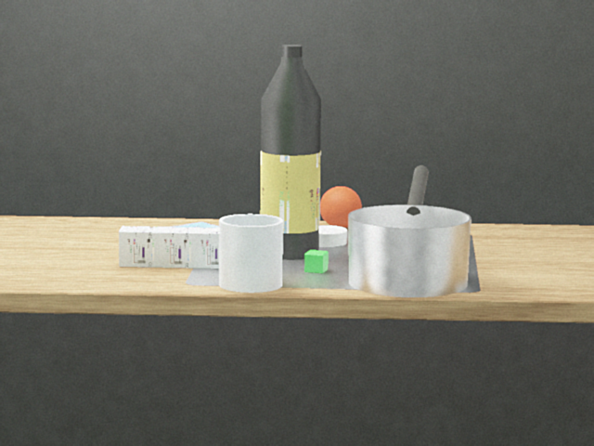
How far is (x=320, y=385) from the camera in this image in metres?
3.267

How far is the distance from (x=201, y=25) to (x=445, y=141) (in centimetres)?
47.5

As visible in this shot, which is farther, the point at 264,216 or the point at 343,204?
the point at 343,204

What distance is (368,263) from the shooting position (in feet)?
7.990

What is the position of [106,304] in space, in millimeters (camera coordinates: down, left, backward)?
(110, 258, -2429)

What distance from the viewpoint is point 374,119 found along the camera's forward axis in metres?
3.169

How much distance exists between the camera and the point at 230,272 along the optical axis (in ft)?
8.016

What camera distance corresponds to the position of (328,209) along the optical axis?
284.4 centimetres

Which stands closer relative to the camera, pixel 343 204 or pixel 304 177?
pixel 304 177

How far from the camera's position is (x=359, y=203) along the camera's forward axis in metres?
2.856

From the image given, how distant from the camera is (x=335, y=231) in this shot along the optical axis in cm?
274.0

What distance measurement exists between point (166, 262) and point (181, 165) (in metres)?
0.636

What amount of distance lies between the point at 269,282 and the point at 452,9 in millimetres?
874

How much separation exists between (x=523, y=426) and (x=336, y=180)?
1.869 ft

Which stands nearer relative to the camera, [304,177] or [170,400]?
[304,177]

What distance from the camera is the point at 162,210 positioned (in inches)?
126.43

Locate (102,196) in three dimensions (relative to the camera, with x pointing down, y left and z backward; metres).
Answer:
(-0.047, 0.348, -3.209)
